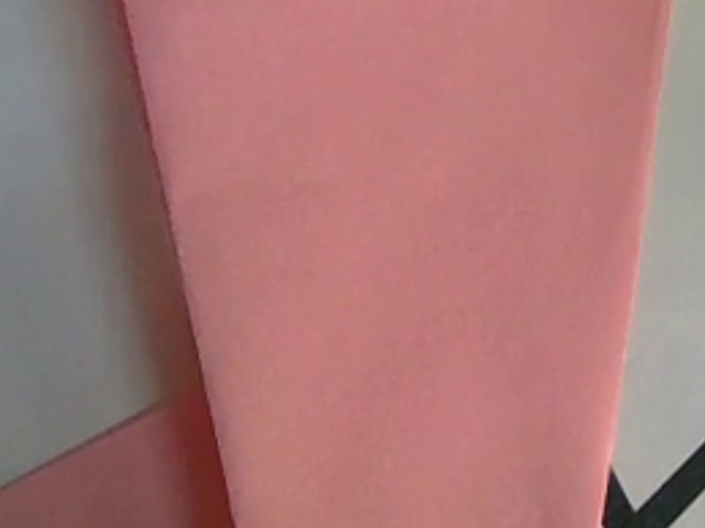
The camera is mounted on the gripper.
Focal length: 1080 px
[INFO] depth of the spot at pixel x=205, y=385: 8 centimeters.
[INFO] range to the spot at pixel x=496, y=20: 9 centimeters.
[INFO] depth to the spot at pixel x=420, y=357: 9 centimeters.
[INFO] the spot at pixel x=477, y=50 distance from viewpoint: 9 centimeters.
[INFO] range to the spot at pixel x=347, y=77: 8 centimeters.
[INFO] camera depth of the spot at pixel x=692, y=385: 10 centimeters.
